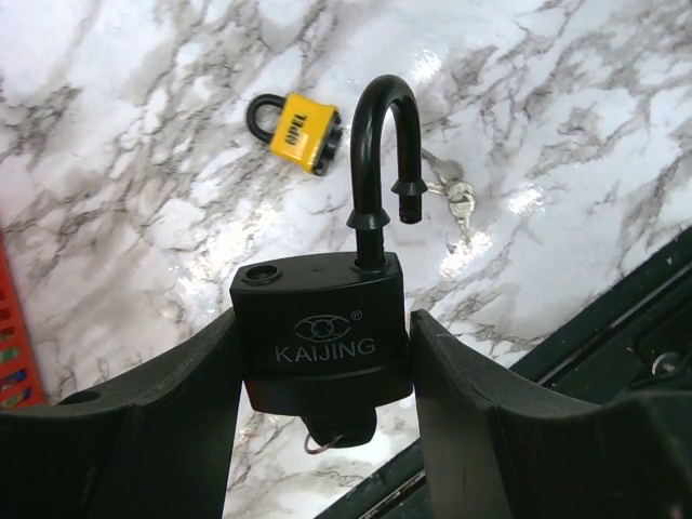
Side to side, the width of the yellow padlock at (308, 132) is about 1.7 in.
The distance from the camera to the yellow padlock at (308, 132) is 11.4 in.
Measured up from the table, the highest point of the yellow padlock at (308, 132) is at 1.2 in.
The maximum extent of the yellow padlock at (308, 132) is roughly 2.8 in.
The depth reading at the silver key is 12.8 in.
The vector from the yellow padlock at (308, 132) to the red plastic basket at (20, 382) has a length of 10.9 in.
